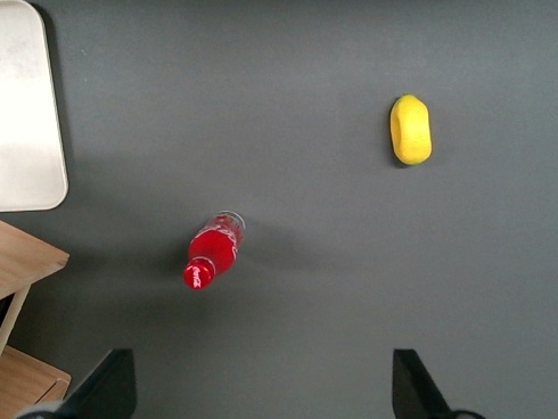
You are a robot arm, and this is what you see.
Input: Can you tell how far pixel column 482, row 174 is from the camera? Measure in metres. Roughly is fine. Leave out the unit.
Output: 0.58
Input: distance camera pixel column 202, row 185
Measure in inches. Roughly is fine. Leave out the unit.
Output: 23
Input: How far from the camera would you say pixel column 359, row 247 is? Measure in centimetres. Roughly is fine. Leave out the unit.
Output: 60
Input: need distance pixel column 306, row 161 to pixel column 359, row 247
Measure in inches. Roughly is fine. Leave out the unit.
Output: 6
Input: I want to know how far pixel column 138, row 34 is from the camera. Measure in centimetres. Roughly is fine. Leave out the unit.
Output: 56
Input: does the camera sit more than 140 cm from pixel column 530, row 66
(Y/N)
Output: N
